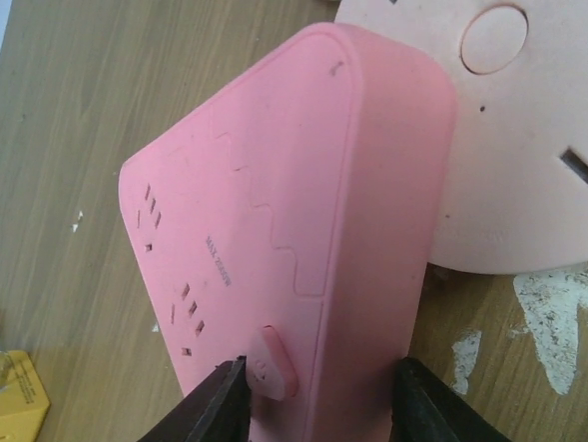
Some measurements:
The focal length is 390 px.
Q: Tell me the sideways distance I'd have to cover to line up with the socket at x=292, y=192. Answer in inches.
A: 0.2 to the left
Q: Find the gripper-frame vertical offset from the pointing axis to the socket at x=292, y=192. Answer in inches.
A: 1.9 up
